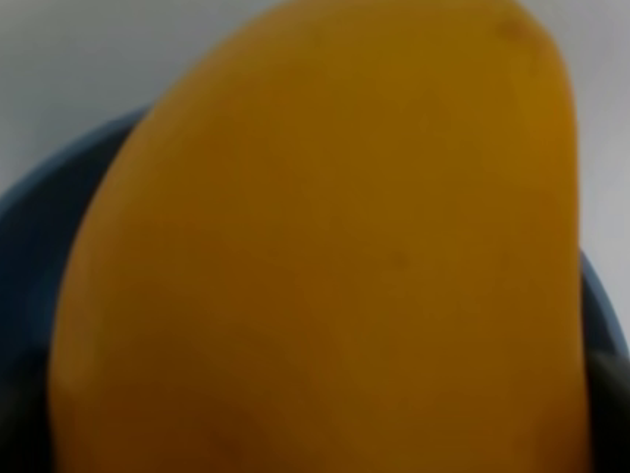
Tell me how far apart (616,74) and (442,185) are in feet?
0.410

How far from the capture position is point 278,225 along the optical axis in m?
0.091

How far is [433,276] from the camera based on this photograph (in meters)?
0.092

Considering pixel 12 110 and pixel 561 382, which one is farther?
pixel 12 110

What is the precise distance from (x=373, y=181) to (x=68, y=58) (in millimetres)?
111

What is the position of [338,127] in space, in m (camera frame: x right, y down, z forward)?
(0.002, -0.012, 0.094)

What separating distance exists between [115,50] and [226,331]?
0.365 ft

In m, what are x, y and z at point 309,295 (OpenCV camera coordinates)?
(-0.001, 0.006, 0.090)

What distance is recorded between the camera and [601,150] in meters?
0.201

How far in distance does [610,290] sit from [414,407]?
0.125 meters

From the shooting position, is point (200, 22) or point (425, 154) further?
point (200, 22)

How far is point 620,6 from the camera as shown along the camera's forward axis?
0.203 metres

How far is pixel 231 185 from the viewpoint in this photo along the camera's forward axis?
0.093 metres

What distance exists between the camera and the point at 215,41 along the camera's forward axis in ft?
0.617

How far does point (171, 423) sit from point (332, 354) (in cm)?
1.8

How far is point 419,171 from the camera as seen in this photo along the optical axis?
0.307 feet

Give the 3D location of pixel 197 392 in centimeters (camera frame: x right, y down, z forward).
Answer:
(-1.2, 1.6, 9.0)

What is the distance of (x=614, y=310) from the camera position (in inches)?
7.86

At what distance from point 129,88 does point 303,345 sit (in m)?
0.111

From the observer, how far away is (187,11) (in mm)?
187
